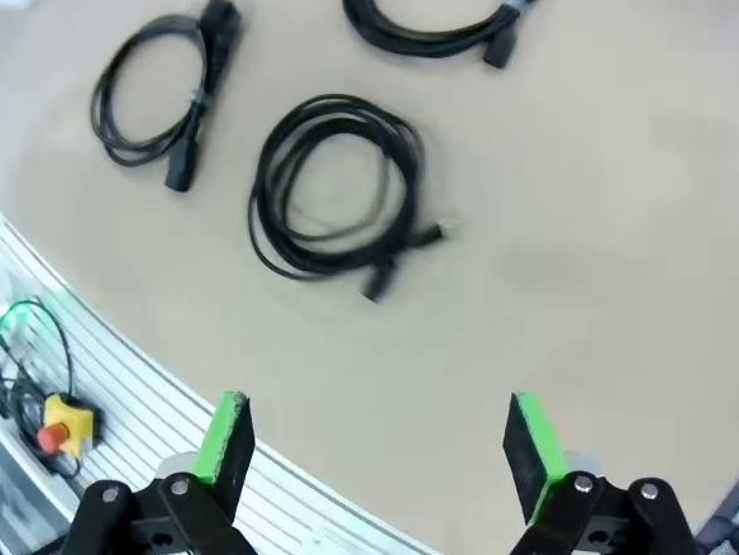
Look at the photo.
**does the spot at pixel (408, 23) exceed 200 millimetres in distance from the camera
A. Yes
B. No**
A

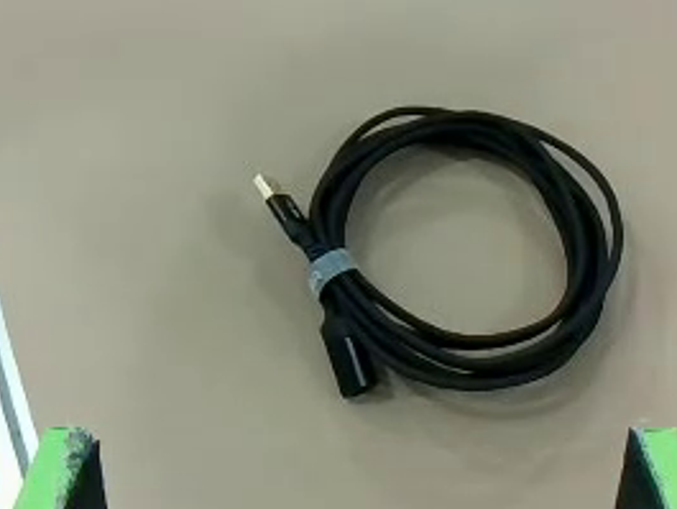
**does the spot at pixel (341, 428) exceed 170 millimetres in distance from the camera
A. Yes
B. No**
A

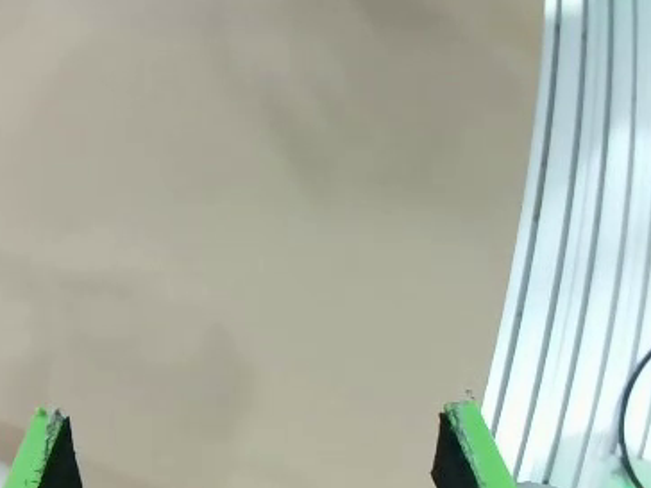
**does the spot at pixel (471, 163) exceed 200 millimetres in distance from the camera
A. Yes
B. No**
A

